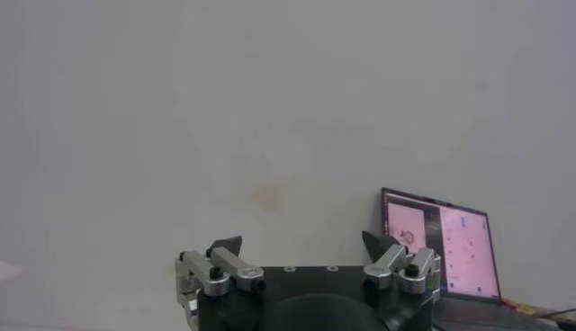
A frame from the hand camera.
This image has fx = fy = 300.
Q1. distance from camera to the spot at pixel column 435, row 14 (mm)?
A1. 877 millimeters.

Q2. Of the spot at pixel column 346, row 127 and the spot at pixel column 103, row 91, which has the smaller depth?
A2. The spot at pixel column 103, row 91.

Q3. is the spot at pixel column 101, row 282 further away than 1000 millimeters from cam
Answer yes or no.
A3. No.

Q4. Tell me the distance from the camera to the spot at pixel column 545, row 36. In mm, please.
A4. 1004 millimeters.

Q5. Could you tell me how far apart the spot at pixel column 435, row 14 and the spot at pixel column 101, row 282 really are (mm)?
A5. 1100 millimeters.

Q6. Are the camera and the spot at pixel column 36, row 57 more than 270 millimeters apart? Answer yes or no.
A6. Yes.

